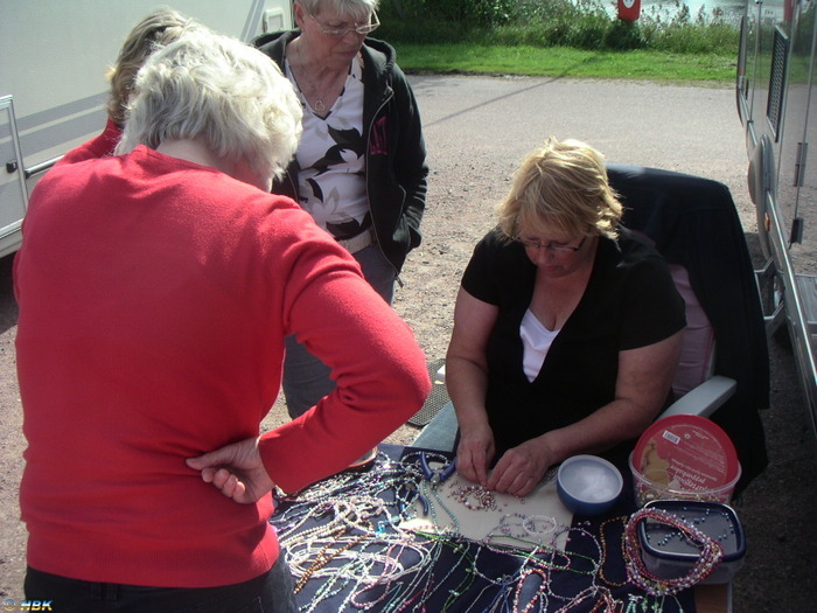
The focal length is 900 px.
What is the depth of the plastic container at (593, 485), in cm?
157.6
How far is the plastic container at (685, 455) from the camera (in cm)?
155.9
